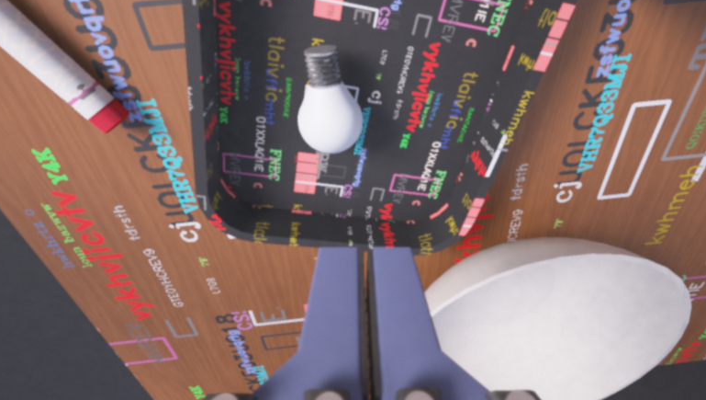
1. Depth reading at the tray at (407, 78)?
171 mm
2. Depth reading at the bowl at (558, 317)?
280 mm
3. Depth reading at the marker at (43, 57)?
147 mm
4. Depth reading at the bulb at (328, 104)?
151 mm
5. Depth reading at the point at (461, 174)?
203 mm
6. Depth reading at the point at (141, 272)?
237 mm
7. what depth is the point at (508, 7) at
156 mm
8. From the camera, how far is the point at (614, 205)?
230 mm
